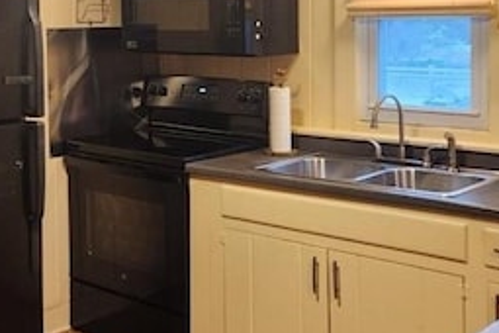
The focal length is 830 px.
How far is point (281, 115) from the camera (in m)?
3.62
